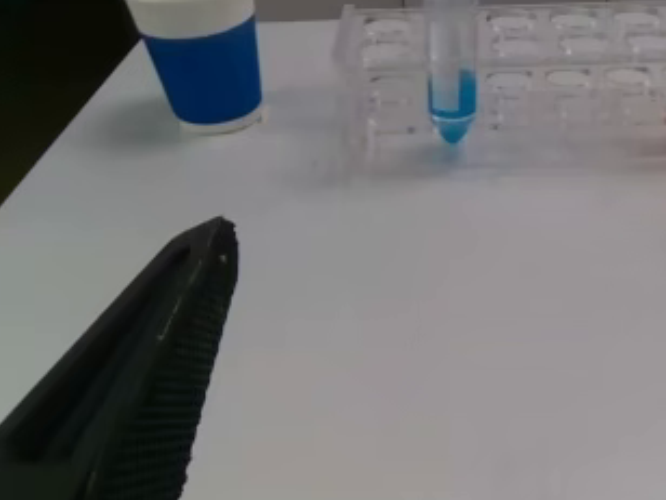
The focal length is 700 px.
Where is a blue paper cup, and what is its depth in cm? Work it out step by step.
Location: (202, 74)
Edges: (149, 49), (257, 43)
Apparent size = sqrt((257 - 149)^2 + (49 - 43)^2) = 108 px
True size: about 6.4 cm
Distance from the camera = focal length * true size / apparent size = 700 * 6.4 / 108 = 41.5 cm
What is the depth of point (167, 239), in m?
0.38
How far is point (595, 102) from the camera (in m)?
0.40
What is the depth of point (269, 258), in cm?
36.1
